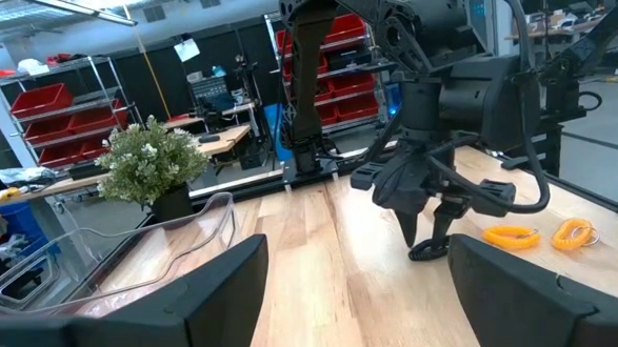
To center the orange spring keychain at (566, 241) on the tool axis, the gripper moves 250 mm to the right and 123 mm down.
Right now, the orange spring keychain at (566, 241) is 366 mm from the gripper tips.
